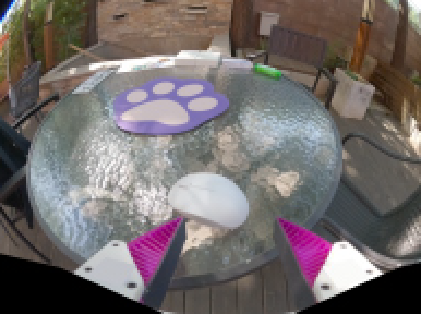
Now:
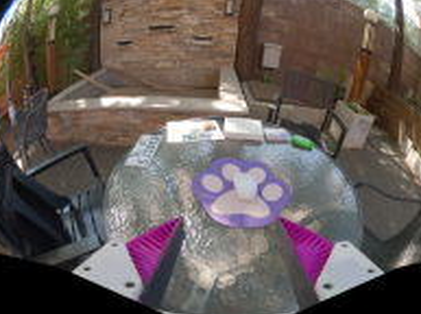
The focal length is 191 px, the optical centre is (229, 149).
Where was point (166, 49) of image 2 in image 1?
[161, 19]
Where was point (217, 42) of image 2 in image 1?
[211, 11]
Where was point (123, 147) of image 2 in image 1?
hidden
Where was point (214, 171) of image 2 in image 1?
[145, 87]
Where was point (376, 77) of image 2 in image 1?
[379, 54]
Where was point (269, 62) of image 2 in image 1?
[265, 30]
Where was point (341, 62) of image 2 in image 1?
[342, 35]
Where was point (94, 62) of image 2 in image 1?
[91, 37]
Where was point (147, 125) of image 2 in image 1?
hidden
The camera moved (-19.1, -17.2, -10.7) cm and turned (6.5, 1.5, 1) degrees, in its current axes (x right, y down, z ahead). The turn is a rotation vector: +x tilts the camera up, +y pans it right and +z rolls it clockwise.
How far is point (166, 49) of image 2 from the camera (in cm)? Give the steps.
Match in image 1: (161, 19)
Lens distortion: too large to triangulate
Depth ≈ 285.1 cm
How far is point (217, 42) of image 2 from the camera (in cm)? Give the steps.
Match in image 1: (211, 11)
Lens distortion: too large to triangulate
Depth ≈ 286.4 cm
